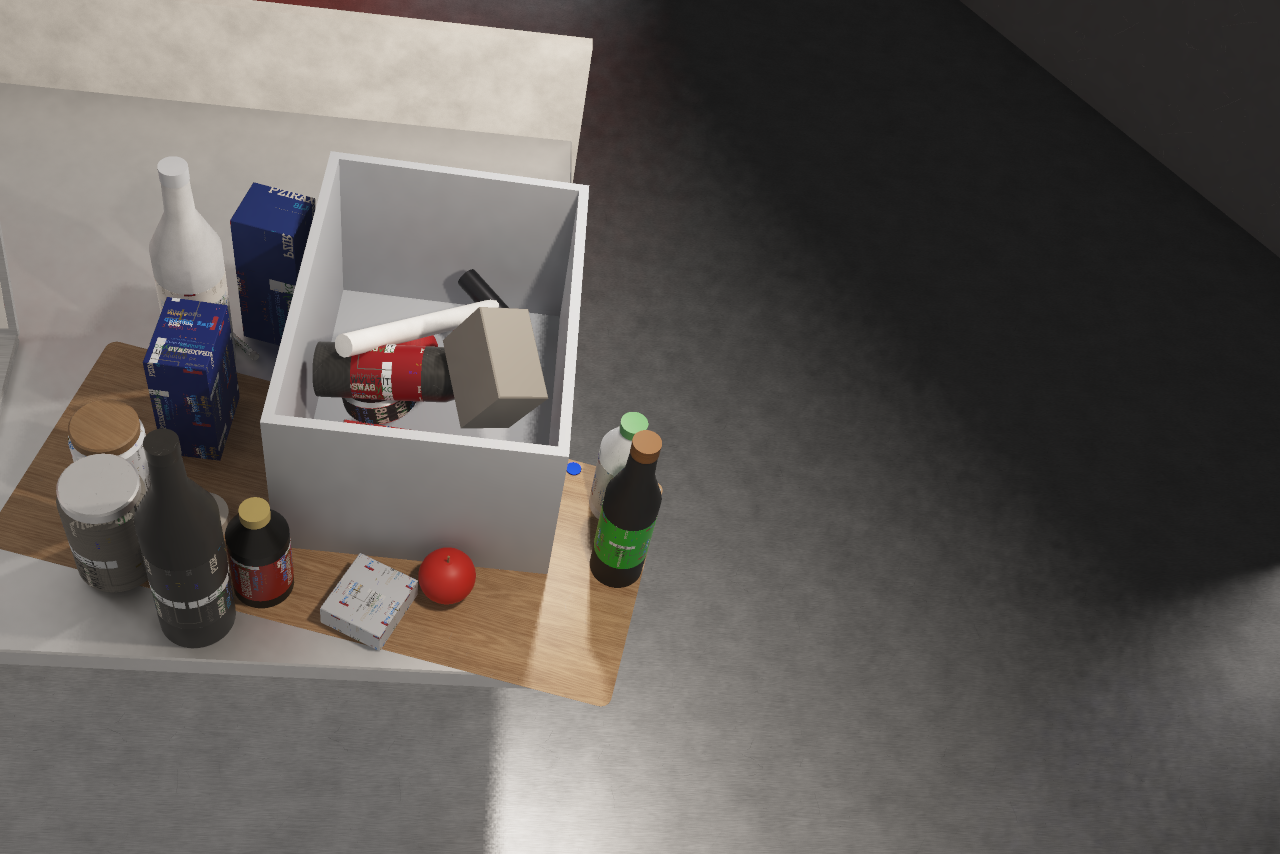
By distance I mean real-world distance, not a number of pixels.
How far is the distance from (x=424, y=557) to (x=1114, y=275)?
6.873 feet

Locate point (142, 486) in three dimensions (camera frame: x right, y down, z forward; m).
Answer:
(-0.498, 0.060, 1.334)

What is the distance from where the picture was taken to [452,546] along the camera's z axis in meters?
1.449

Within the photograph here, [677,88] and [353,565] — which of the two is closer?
[353,565]

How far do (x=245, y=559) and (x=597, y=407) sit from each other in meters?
1.276

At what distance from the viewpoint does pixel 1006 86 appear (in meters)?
3.415

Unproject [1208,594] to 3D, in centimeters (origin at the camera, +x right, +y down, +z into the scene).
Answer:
(106.8, 31.5, 250.5)

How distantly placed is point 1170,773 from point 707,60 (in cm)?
195.6

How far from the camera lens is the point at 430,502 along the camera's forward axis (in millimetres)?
1385

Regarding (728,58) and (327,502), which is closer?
(327,502)

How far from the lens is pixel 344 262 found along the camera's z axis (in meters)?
1.660

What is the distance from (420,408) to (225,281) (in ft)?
0.875

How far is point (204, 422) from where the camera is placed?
4.790 ft

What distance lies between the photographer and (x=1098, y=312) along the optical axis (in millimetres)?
2941

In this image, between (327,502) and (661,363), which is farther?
(661,363)

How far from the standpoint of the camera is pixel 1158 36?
3.184m

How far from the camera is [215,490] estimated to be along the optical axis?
1.490 meters
